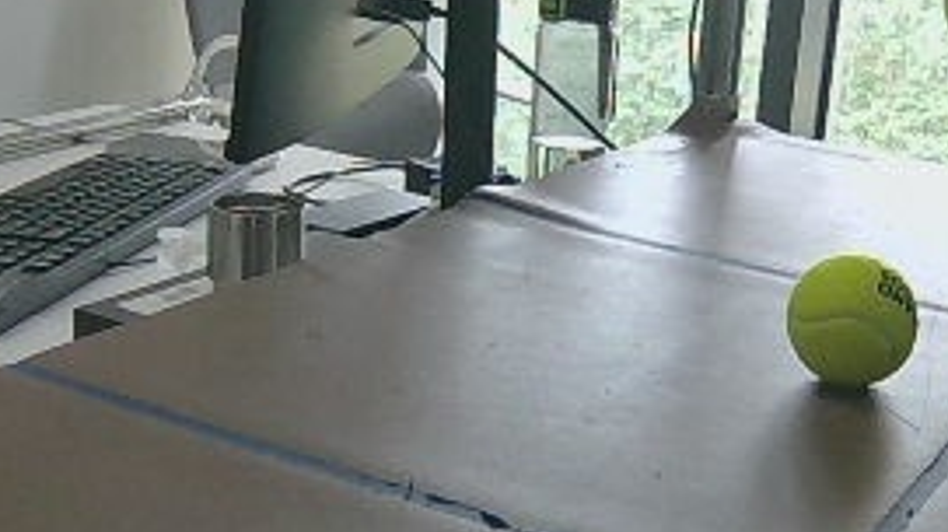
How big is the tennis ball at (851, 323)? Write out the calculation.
Actual size: about 6.7 cm
Opposite edges: (851, 253), (851, 386)
Size in pixels = 386 - 253 = 133 px
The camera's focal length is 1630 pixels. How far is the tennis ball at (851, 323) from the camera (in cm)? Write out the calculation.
Depth = focal length * actual size / size in pixels = 1630 * 6.7 / 133 = 82.1 cm
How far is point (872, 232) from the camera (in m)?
1.136
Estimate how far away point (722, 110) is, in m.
1.389
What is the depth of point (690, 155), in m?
1.325
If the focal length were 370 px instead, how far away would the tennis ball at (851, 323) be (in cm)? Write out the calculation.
Depth = focal length * actual size / size in pixels = 370 * 6.7 / 133 = 18.6 cm
